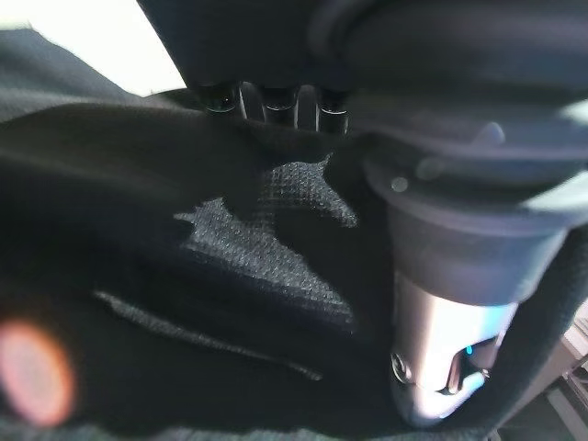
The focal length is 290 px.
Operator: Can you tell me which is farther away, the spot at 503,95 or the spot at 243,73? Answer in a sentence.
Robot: From the camera's viewpoint, the farther of the spot at 503,95 and the spot at 243,73 is the spot at 243,73.
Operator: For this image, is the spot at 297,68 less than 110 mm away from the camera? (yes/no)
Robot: Yes
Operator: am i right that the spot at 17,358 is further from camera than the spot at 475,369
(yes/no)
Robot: Yes
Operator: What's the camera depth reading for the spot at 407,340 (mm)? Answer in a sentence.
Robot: The depth of the spot at 407,340 is 69 mm.
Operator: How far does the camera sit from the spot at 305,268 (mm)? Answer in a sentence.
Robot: From the lens, the spot at 305,268 is about 79 mm away.
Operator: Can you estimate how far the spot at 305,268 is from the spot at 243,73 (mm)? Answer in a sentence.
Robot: A straight line from the spot at 243,73 to the spot at 305,268 would be 51 mm long.
